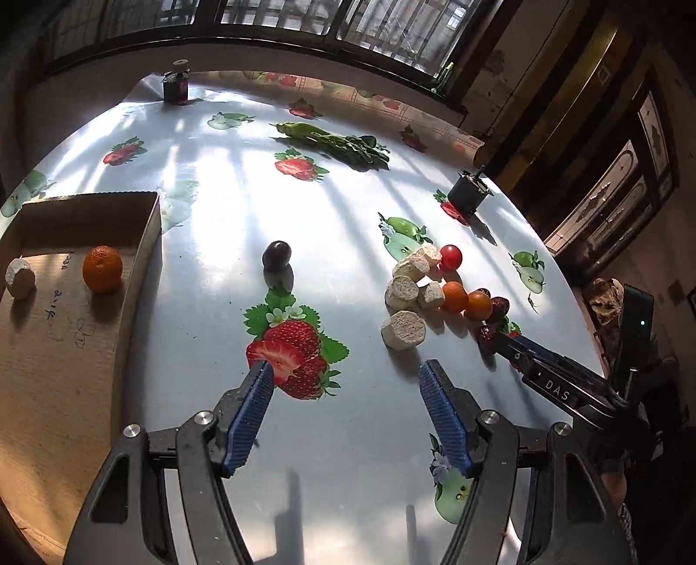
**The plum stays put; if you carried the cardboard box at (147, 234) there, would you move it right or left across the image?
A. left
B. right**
B

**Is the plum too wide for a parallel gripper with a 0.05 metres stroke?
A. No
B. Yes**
A

